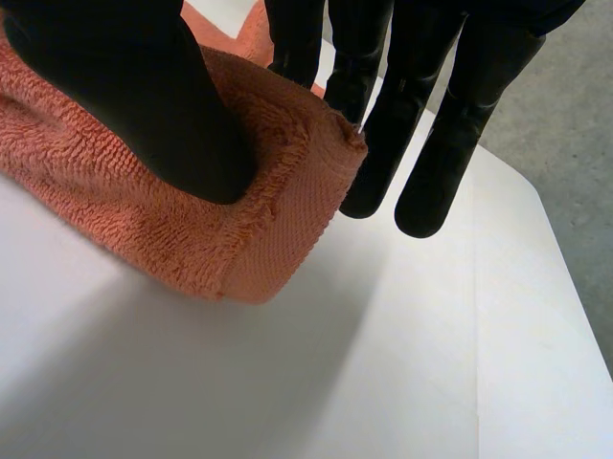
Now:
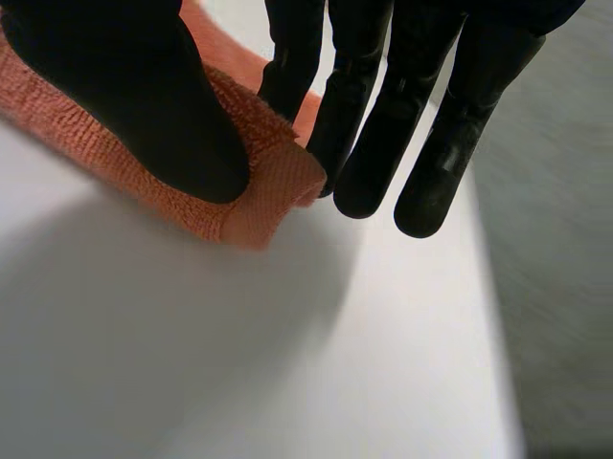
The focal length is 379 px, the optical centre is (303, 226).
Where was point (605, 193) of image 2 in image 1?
out of view
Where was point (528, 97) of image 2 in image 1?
[603, 144]
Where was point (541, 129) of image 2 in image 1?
out of view
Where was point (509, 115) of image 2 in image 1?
[583, 163]
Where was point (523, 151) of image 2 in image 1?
[603, 197]
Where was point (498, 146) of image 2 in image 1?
[575, 194]
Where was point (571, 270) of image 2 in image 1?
out of view
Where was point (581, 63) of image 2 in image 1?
out of view
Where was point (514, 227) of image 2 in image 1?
[602, 273]
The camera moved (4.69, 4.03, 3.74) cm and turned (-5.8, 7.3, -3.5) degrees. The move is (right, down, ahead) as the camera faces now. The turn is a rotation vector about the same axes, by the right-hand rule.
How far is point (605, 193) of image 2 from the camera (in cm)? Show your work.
In image 1: out of view, so can't triangulate
Depth by eye ≈ 60.2 cm
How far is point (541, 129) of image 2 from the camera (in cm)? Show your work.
In image 1: out of view, so can't triangulate
Depth by eye ≈ 59.0 cm
